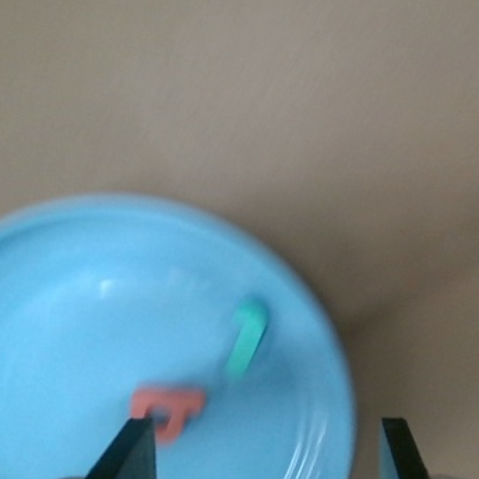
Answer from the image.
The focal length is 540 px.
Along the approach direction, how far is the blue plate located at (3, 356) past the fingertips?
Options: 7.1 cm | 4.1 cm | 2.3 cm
7.1 cm

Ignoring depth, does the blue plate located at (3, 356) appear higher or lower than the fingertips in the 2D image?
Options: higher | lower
higher

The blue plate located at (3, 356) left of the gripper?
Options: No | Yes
Yes

